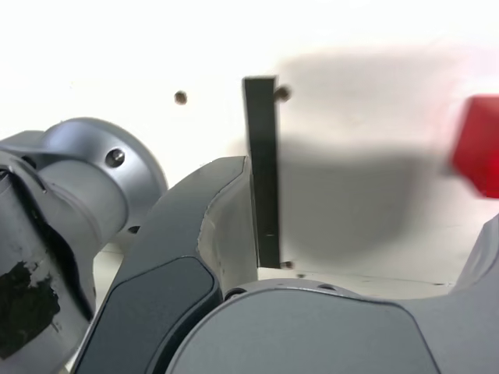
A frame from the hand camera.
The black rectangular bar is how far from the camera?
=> ~185 millimetres.
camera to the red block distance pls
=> ~155 millimetres.
